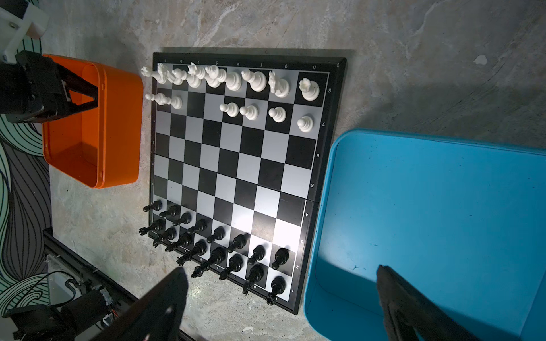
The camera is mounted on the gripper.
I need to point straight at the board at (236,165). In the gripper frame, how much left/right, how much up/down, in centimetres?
5.4 left; 2.2 down
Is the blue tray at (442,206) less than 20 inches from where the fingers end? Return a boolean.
true
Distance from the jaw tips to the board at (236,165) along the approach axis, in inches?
6.4
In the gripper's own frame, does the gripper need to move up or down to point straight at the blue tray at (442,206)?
down
